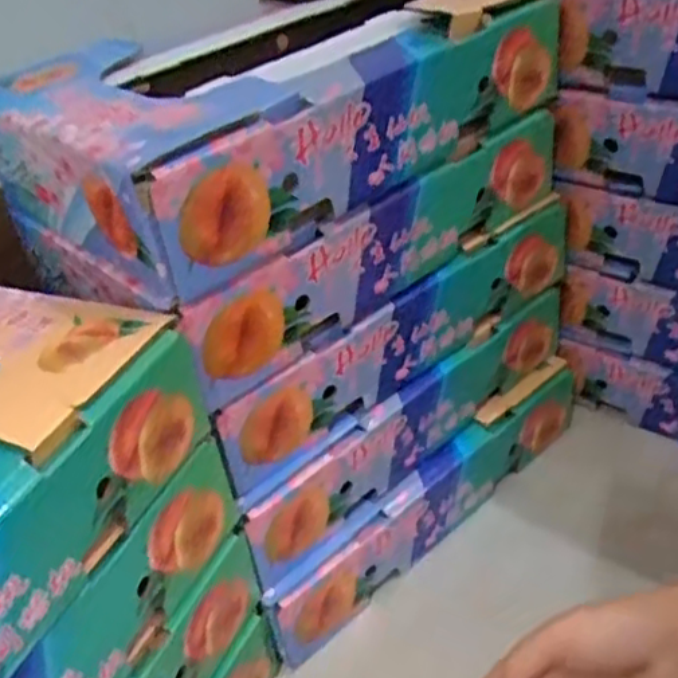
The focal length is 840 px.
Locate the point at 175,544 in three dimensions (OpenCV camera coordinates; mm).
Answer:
(-110, 138, 580)

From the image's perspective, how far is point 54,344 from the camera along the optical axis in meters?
0.516

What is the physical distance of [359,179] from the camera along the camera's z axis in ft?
1.964

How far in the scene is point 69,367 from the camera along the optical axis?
495mm

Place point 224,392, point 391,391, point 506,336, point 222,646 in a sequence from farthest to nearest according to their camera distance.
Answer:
point 506,336 > point 391,391 > point 222,646 > point 224,392

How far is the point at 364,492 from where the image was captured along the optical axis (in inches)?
29.58

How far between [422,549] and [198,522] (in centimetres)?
30.8

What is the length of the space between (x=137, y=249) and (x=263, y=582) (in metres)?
0.310

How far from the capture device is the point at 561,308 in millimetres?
885

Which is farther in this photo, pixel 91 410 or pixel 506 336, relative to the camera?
pixel 506 336

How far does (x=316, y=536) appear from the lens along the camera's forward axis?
0.722m

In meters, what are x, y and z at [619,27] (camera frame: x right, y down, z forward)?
(0.227, -0.252, 0.664)

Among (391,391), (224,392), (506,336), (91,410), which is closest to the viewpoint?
(91,410)

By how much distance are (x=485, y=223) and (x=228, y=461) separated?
296mm

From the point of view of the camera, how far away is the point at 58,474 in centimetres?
45.5

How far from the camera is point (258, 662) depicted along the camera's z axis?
719mm

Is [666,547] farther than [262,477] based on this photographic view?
Yes

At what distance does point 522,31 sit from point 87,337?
1.280 feet

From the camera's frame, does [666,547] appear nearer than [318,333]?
No

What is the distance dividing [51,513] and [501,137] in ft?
1.464

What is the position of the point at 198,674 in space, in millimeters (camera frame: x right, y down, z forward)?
(-103, 247, 637)

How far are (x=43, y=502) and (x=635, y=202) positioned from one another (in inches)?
21.92

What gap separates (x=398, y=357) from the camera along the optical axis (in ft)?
2.368
